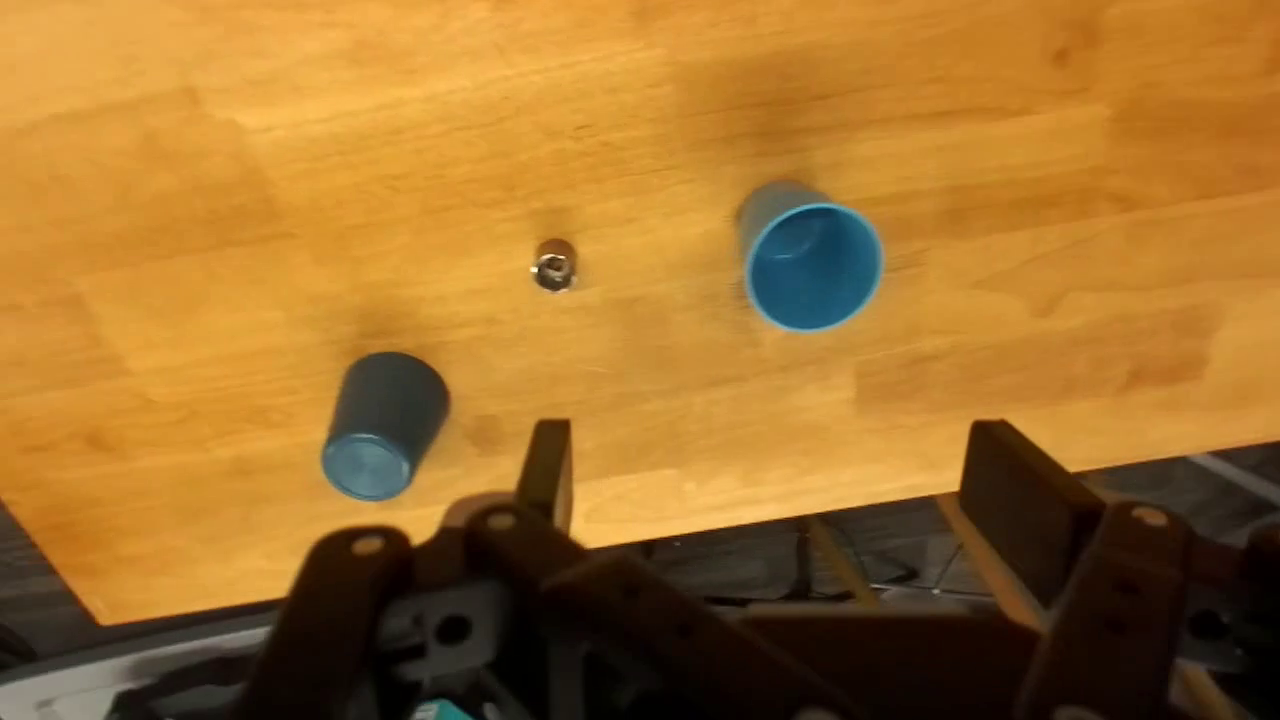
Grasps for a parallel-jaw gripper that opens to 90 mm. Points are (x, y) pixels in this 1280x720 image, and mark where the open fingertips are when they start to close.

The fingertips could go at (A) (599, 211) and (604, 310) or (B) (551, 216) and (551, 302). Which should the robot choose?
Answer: B

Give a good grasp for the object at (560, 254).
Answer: [[519, 253], [592, 268]]

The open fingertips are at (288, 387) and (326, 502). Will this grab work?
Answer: No

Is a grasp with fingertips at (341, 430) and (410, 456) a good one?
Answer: No

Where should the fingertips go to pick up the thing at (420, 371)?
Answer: [[314, 418], [435, 468]]

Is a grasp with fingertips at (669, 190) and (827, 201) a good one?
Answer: No

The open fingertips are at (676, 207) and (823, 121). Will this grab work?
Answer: No

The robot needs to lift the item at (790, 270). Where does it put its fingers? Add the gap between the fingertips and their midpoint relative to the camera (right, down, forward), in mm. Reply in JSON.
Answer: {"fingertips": [[728, 271], [854, 190]], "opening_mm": 90, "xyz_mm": [92, -82, 457]}

